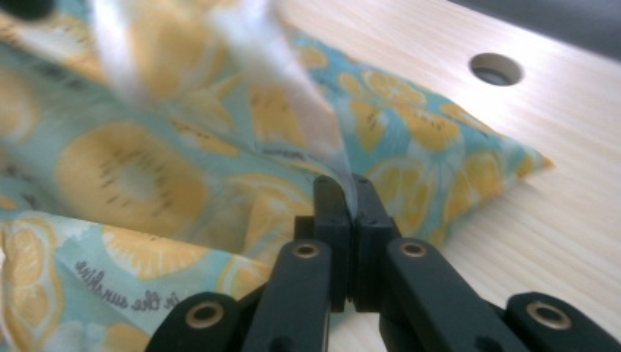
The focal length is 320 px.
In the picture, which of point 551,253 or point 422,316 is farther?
point 551,253

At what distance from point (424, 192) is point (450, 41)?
0.754ft

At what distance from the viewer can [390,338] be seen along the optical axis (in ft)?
0.228

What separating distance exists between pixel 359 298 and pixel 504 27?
39.4 centimetres

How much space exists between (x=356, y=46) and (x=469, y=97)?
0.416 feet

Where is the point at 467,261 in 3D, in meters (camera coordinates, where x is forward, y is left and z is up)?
(0.208, -0.104, -0.057)

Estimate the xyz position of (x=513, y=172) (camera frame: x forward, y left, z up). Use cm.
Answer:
(21.9, -14.1, 0.2)

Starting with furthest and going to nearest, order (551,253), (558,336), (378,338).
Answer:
(551,253) → (378,338) → (558,336)

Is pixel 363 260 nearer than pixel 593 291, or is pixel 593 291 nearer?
pixel 363 260

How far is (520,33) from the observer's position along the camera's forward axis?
0.346 meters

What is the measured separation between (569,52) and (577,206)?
0.191 m

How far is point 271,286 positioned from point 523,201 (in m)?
0.238

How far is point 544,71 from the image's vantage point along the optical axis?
1.017 feet

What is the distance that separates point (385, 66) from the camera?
1.047 ft

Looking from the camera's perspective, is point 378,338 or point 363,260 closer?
point 363,260

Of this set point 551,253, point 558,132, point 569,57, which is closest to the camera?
point 551,253

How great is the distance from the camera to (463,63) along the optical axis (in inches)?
12.55

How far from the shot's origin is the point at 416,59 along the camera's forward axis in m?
0.325

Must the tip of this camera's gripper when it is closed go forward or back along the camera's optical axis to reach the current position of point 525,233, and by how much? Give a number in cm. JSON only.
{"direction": "forward", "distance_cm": 10.6}

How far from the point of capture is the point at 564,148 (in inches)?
10.13

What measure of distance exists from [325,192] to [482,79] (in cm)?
29.4

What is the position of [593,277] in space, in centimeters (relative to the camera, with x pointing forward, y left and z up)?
(20.1, -18.0, -6.5)

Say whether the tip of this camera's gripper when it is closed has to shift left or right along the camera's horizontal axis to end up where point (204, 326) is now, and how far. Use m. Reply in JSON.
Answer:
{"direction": "left", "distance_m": 0.026}

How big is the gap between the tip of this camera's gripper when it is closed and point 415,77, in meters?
0.242

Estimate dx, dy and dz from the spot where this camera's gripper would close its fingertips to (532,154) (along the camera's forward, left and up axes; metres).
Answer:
(0.113, -0.150, 0.022)

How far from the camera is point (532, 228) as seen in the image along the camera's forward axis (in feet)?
0.723

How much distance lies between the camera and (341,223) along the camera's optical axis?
3.10 inches
